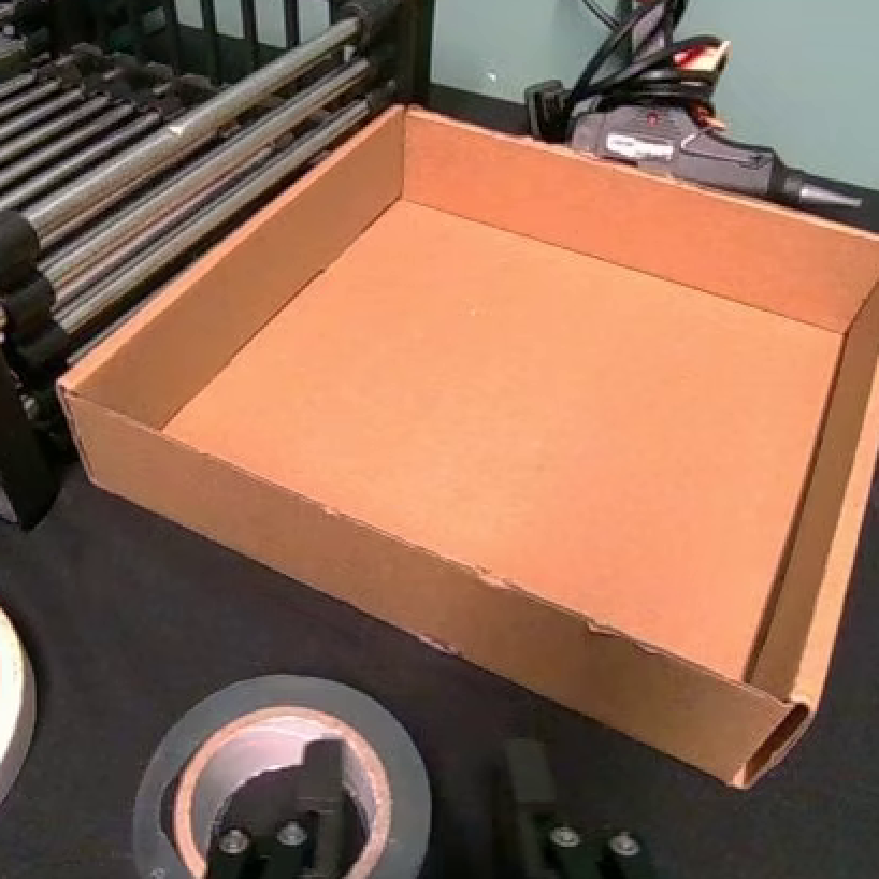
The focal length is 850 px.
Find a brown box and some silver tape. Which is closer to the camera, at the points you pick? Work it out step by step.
Brown box: at (250, 495), depth: about 21.5 cm
Silver tape: at (185, 796), depth: about 18.4 cm
Depths: 18.4 < 21.5
Closer to the camera: silver tape
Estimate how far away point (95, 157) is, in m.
0.37
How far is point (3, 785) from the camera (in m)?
0.19
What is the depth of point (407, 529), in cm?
24.6
